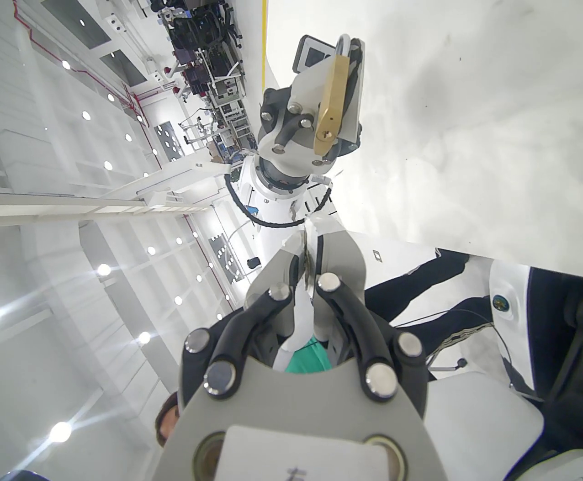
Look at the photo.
Camera-to-surface at (129, 417) range?
Answer: Depth: 154.3 inches.
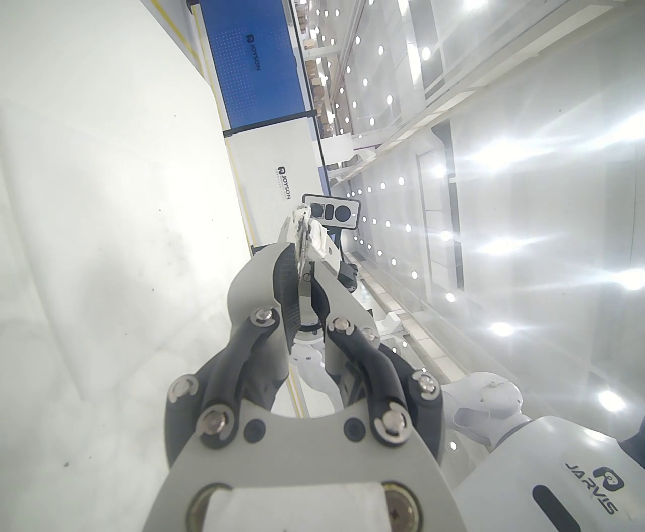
Camera-to-surface at (165, 206) range?
Answer: Depth: 11.7 inches.
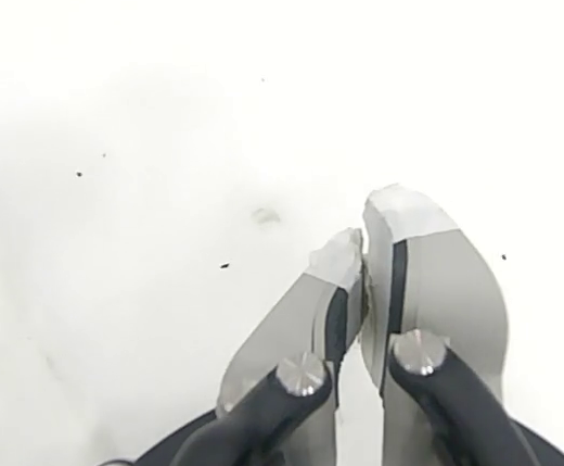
Camera-to-surface at (7, 89) range?
Answer: Depth: 7.9 inches.
